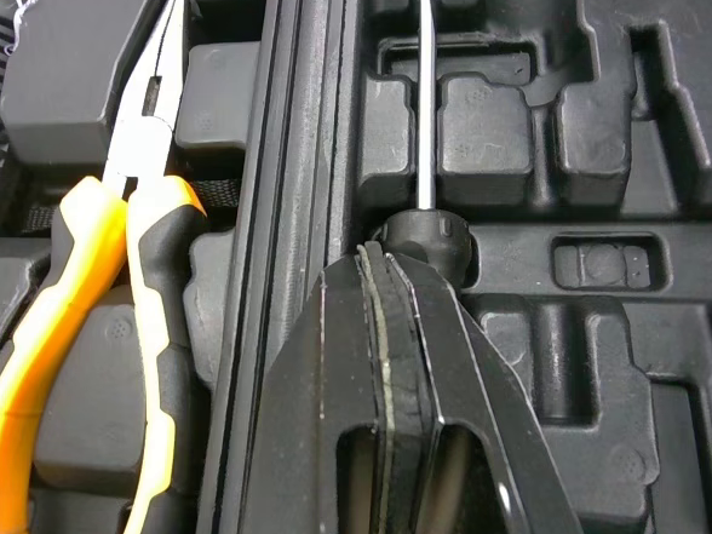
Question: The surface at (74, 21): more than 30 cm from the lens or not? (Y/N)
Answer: N.

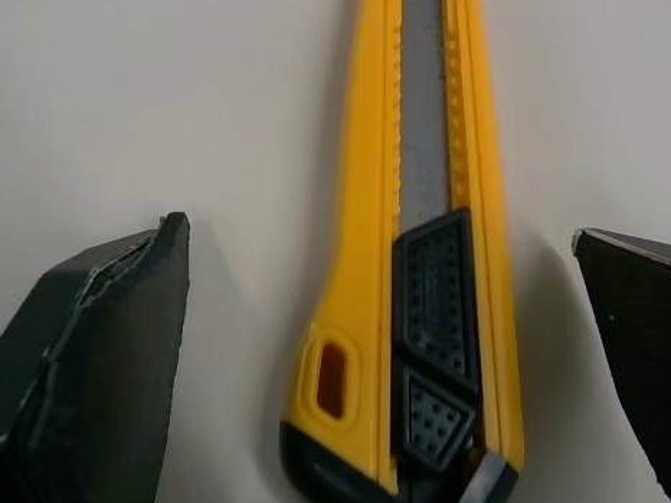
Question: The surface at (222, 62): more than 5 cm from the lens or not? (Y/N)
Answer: Y.

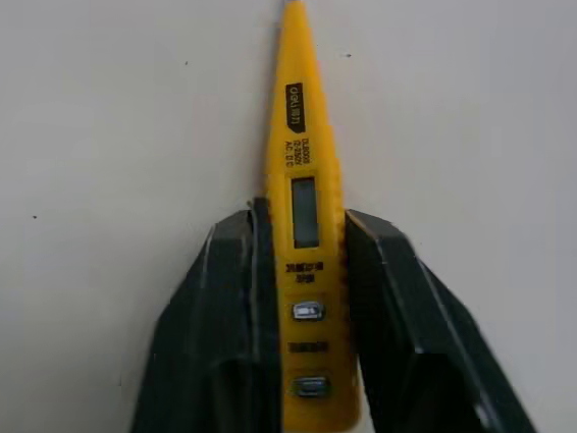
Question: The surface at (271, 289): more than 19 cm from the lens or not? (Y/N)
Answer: N.

